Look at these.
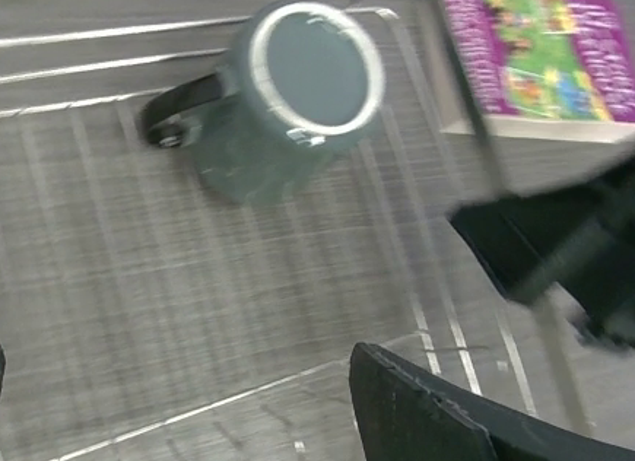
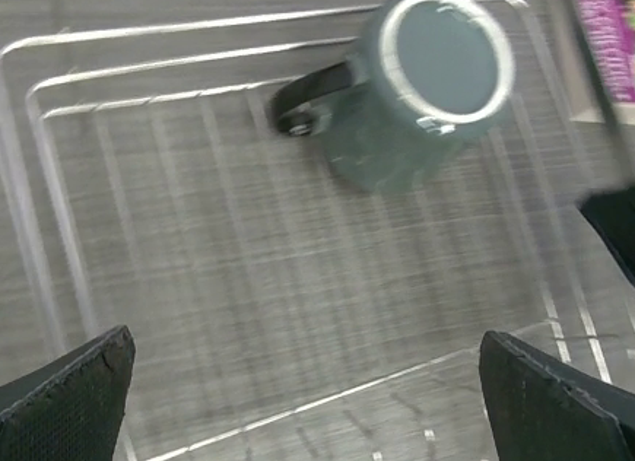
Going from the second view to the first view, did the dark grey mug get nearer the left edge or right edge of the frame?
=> left edge
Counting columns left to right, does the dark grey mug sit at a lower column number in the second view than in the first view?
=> no
